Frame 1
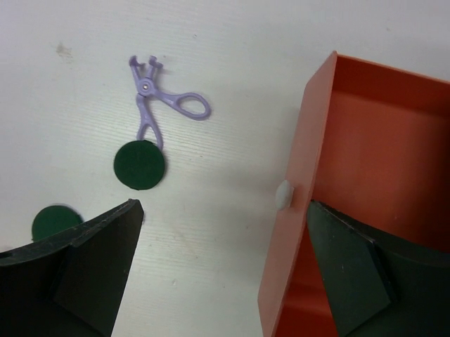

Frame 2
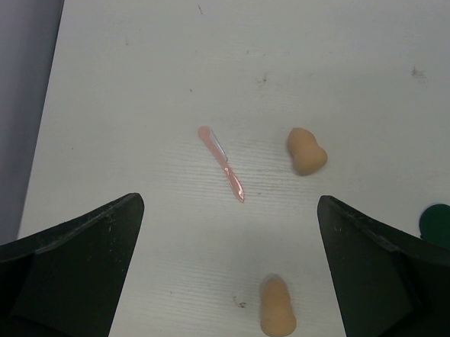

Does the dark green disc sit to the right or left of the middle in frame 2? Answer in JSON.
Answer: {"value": "right"}
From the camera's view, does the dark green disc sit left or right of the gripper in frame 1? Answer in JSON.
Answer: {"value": "left"}
